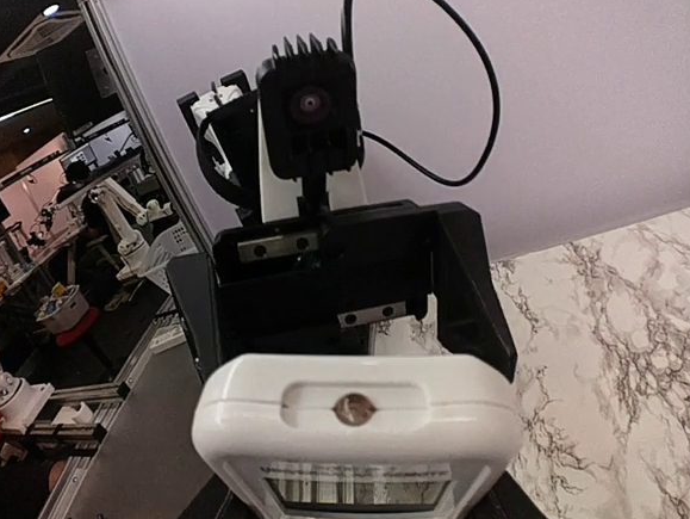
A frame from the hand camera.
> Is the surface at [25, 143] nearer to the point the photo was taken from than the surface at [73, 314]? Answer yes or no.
No.
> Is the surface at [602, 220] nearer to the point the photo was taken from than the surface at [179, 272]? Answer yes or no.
No.
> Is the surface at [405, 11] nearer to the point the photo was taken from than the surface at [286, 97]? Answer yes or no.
No.
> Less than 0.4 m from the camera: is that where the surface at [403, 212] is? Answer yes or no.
Yes.
